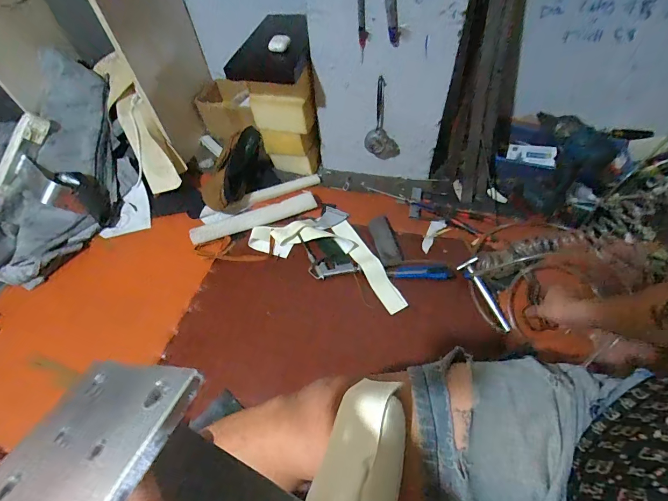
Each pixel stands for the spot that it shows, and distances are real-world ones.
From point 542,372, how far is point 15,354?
1.048m

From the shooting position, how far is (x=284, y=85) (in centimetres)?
80.1

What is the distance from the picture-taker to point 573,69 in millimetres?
1088

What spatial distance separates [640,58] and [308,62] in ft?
3.416

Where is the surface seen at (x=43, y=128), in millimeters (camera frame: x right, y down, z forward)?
(-873, -367, 1025)

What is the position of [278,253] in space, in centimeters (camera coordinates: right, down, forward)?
(-14.4, 0.9, 88.1)

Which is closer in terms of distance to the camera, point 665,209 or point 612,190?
point 665,209

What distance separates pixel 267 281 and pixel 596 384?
2.122 ft

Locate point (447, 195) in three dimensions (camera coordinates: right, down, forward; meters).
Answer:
(0.334, -0.161, 1.008)

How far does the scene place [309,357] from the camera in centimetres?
75.7

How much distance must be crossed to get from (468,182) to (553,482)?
81.5 cm

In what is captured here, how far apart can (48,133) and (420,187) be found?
113.4 cm

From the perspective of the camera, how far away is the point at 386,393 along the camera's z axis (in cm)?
38.3

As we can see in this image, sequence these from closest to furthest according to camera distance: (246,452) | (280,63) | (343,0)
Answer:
(246,452) → (343,0) → (280,63)

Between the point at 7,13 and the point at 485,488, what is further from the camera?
the point at 7,13

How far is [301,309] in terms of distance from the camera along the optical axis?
0.796 m

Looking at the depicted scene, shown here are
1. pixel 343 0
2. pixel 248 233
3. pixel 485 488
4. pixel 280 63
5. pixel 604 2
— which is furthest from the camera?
pixel 604 2

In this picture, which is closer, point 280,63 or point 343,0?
point 343,0

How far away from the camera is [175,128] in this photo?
113.8 centimetres

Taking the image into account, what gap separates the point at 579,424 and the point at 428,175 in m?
0.759

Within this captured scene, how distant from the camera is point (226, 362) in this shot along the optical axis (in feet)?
2.429

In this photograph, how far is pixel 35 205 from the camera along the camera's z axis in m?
0.936

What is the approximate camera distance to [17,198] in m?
0.961
